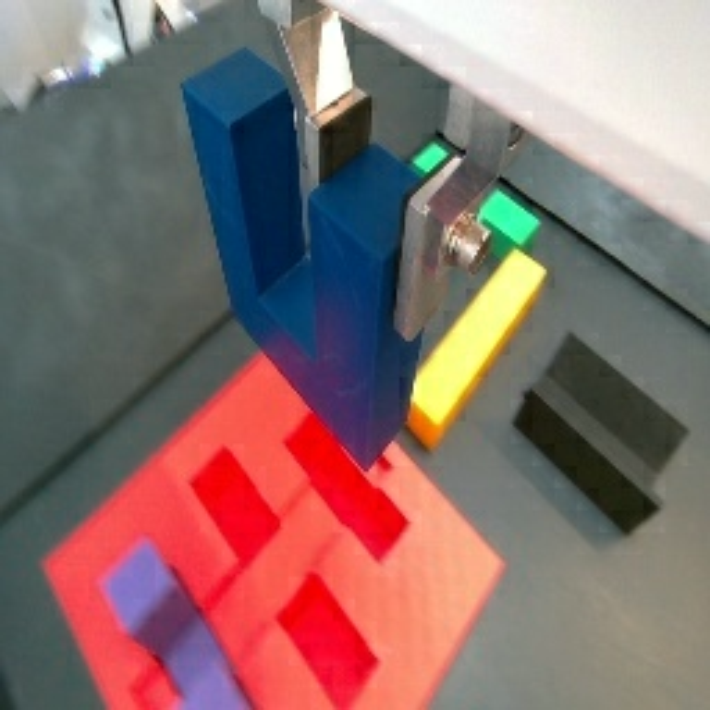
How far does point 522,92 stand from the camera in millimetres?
68

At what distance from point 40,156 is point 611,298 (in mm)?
588

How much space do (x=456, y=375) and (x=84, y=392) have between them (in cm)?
34.1

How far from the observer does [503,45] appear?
0.068 meters

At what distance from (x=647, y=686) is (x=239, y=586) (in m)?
0.308

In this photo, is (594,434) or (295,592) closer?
(295,592)

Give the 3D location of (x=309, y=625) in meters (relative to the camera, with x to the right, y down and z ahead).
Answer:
(-0.028, 0.151, 0.324)

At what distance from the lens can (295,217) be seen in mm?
209

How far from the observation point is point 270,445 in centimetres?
34.6

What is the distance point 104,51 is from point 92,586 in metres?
0.476

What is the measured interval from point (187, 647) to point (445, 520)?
0.627 ft

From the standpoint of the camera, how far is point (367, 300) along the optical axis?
0.477ft

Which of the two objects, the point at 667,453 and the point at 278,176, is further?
the point at 667,453

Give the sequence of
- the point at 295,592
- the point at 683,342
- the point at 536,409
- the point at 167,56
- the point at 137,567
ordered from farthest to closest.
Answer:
the point at 683,342, the point at 167,56, the point at 536,409, the point at 295,592, the point at 137,567

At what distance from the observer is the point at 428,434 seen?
39.3 cm

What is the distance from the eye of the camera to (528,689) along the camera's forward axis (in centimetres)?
32.0

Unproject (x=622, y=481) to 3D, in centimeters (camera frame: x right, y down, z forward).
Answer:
(22.5, 7.5, 35.0)

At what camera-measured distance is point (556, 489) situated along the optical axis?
39.2 cm

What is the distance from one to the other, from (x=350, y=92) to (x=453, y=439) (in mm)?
313

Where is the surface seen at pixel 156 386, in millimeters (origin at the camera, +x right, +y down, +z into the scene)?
(-189, 21, 431)

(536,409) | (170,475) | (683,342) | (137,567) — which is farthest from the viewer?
(683,342)

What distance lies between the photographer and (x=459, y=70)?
75 millimetres

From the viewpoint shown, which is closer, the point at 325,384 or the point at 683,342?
the point at 325,384
